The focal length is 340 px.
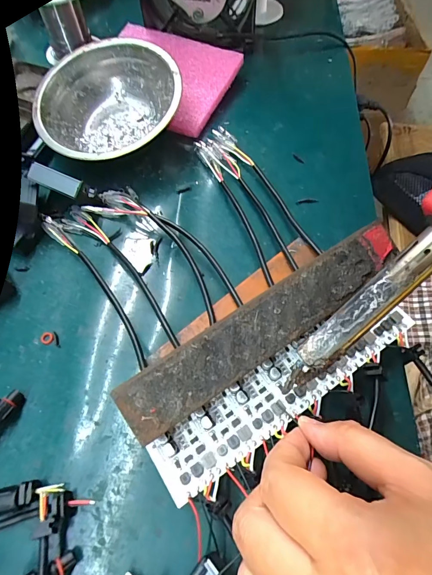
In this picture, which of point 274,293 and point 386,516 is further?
point 274,293

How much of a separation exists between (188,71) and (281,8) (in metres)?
0.19

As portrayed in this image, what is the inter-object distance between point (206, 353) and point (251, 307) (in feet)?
0.12

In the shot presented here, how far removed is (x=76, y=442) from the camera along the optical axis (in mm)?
205

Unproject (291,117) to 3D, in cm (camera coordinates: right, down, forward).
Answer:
(7.5, -16.9, 33.9)

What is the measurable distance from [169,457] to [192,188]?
21.1 cm

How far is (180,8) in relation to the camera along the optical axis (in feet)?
1.16

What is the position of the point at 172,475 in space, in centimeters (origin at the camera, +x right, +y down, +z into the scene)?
(-2.3, 9.9, 17.9)

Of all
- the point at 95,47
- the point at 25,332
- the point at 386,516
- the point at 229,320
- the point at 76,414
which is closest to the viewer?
the point at 386,516

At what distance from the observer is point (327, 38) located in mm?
386

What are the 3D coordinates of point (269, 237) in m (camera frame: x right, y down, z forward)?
(0.042, -0.040, 0.271)

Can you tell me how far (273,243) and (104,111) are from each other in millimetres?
219

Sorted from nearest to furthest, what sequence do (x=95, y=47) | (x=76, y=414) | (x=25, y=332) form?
(x=76, y=414), (x=25, y=332), (x=95, y=47)

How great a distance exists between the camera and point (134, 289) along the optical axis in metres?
0.25

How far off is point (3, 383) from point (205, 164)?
0.23 m

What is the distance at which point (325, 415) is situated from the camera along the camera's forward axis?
0.19 meters

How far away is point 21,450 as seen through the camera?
0.20 metres

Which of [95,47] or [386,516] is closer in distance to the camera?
[386,516]

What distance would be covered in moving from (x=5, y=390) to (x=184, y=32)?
39.4cm

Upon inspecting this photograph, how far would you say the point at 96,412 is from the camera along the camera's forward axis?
0.21 meters

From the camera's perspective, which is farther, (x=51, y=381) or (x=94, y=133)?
(x=94, y=133)

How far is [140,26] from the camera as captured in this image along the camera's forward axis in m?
0.37

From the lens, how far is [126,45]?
0.31 metres
